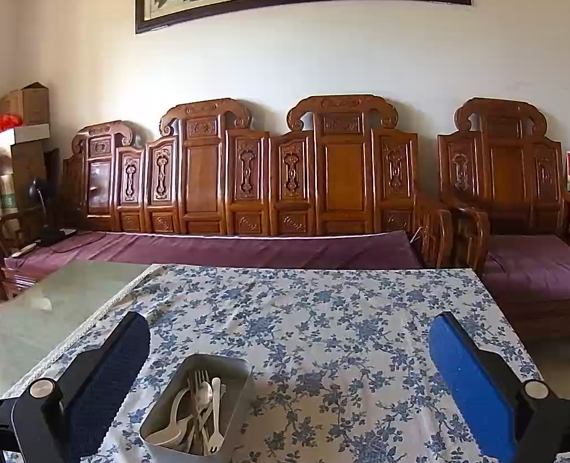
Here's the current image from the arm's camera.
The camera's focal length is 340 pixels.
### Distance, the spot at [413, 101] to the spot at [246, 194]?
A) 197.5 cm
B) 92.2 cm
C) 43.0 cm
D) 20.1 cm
B

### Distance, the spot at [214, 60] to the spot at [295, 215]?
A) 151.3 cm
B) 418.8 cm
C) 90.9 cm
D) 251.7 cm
C

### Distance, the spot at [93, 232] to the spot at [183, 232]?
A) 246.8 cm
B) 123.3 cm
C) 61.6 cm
C

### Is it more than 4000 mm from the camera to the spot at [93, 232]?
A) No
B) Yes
A

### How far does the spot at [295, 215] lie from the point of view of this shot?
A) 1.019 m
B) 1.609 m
B

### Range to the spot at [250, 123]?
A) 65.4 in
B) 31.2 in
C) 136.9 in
A

